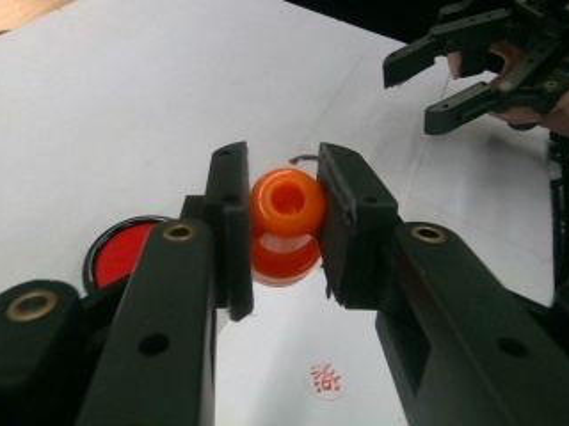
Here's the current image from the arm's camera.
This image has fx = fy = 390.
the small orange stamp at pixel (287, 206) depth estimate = 0.106 meters
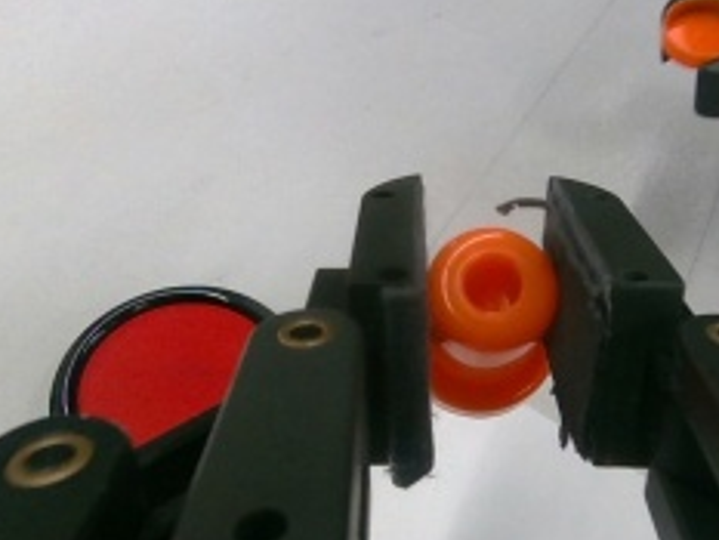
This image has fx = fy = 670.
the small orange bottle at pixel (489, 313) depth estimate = 0.100 meters
